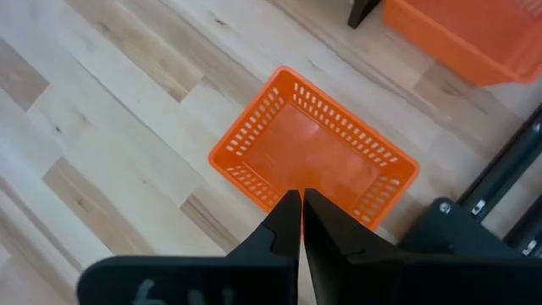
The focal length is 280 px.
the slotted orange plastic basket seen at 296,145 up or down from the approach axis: down
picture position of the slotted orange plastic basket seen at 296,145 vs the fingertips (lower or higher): higher
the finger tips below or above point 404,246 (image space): above
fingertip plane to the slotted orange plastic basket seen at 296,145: 0.19 metres
